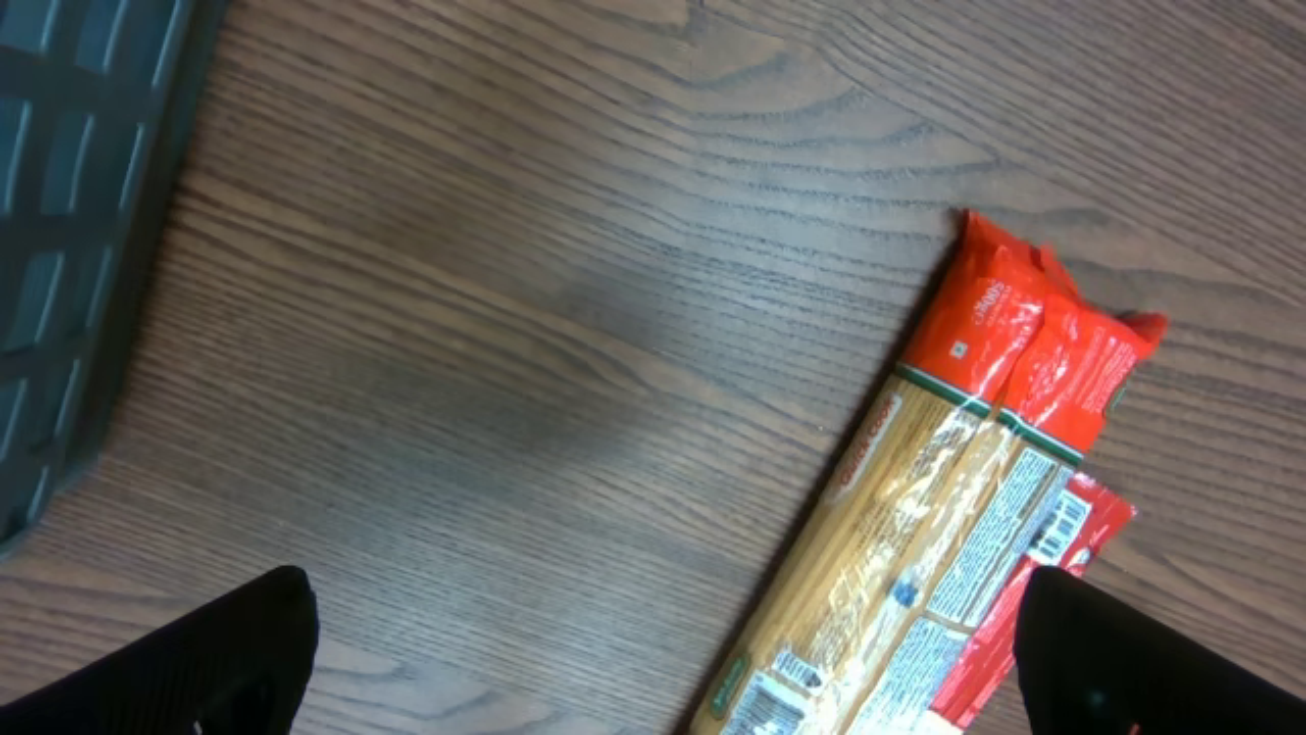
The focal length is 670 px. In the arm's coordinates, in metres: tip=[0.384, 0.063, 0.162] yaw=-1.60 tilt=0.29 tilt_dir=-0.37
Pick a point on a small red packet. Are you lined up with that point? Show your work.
Small red packet: at (1090, 517)
Going straight down, the gripper lands at: (610, 374)
Offset right in the image ~ 0.211 m
Offset up in the image ~ -0.064 m
Image right, in the arm's axes = (cos(yaw), sin(yaw)) = (cos(-1.60), sin(-1.60)) = (-0.029, -1.000)
Image up, in the arm's axes = (-sin(yaw), cos(yaw)) = (1.000, -0.029)
Move = offset right * image right + offset up * image up = 0.211 * (-0.029, -1.000) + (-0.064) * (1.000, -0.029) = (-0.070, -0.209) m
Target = tip + move = (0.384, 0.063) + (-0.070, -0.209) = (0.314, -0.146) m
Distance to move = sqrt((-0.070)**2 + (-0.209)**2) = 0.220 m
Lined up (within 0.02 m)? 0.220 >= 0.02, so no
